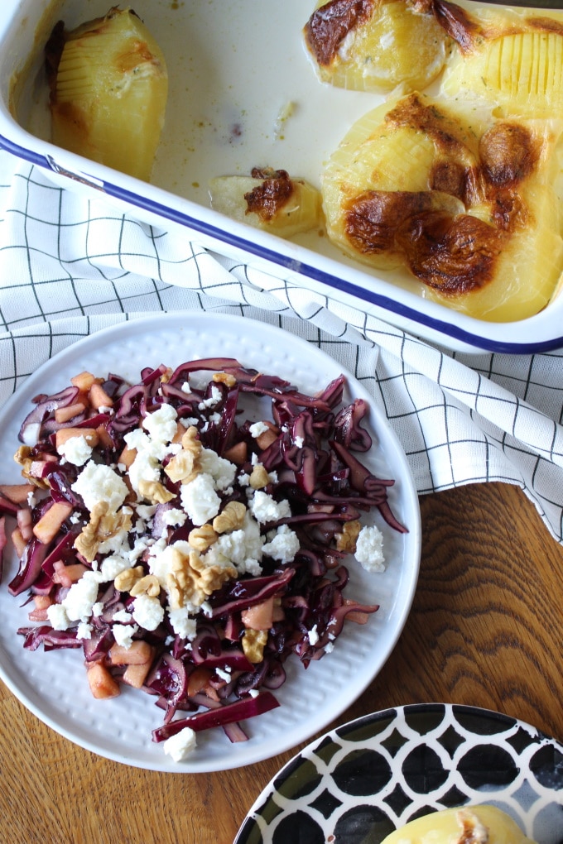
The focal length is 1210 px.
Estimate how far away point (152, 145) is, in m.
0.726
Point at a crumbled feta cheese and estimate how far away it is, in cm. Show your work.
Location: (100, 486)
Endpoints: (79, 475), (125, 498)
Size in pixels = √((125 − 79)² + (498 − 475)²) = 51 px
Real size ≈ 2.9 cm
Depth = focal length × real size / size in pixels = 1210 × 2.9 / 51 = 68.8 cm
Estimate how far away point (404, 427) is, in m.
0.737
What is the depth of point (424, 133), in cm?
68.9
